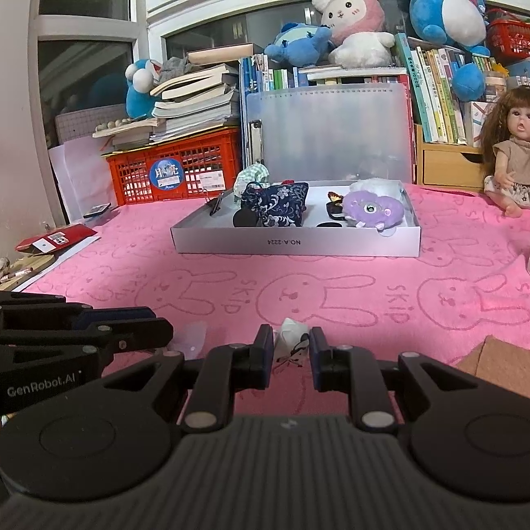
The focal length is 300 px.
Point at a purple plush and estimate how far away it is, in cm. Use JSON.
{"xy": [372, 210], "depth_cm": 36.8}
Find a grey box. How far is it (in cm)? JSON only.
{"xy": [202, 232], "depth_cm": 35.9}
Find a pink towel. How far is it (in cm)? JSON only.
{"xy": [469, 288], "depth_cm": 24.8}
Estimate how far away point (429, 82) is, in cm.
52.0
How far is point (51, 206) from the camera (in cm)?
53.8
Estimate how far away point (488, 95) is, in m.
0.46
